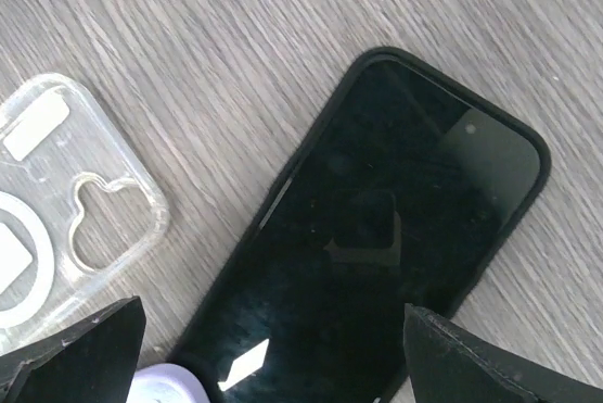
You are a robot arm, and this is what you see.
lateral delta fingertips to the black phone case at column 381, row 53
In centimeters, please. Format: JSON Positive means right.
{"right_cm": 3.7}

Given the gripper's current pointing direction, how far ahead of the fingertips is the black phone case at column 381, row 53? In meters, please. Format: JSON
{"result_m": 0.073}

